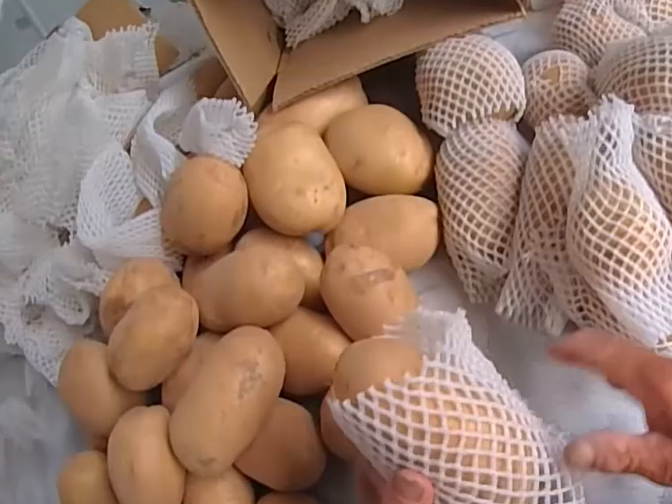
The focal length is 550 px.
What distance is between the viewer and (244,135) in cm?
46.2

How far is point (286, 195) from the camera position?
1.457 feet

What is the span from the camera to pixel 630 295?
31.5 centimetres

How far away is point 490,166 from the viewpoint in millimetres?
423

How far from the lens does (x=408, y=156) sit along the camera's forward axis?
472 millimetres

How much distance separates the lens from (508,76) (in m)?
0.436

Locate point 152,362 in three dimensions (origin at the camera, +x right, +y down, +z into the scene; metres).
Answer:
(-0.149, 0.078, 0.407)

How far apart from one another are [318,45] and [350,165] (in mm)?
183

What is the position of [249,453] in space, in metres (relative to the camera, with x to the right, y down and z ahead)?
(-0.078, 0.154, 0.415)

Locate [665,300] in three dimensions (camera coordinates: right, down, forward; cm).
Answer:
(21.5, 3.1, 31.2)

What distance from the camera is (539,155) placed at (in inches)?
15.77

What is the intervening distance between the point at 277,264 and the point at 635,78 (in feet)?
0.986

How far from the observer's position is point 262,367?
39.6cm

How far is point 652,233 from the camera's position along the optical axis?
1.020 ft
